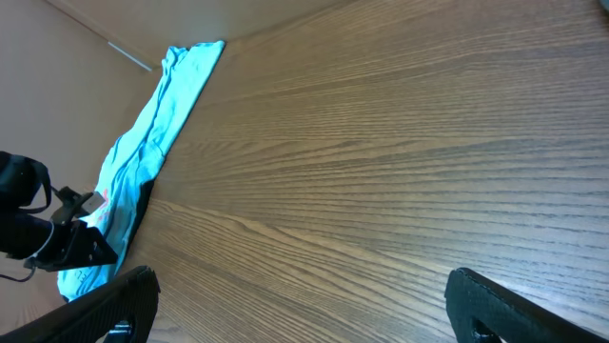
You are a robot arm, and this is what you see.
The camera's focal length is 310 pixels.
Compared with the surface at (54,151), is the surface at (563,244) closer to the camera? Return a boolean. true
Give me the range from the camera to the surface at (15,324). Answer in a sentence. The surface at (15,324) is at a depth of 73.6cm.
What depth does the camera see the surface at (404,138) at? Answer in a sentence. The camera sees the surface at (404,138) at a depth of 33.3cm.
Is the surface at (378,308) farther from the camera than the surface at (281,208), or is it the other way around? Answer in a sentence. Out of the surface at (378,308) and the surface at (281,208), the one further from the camera is the surface at (281,208).
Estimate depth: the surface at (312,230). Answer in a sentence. From the viewpoint of this photo, the surface at (312,230) is 35.4cm away.
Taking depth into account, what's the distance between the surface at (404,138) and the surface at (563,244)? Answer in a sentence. The vector from the surface at (404,138) to the surface at (563,244) has a length of 16.2cm.
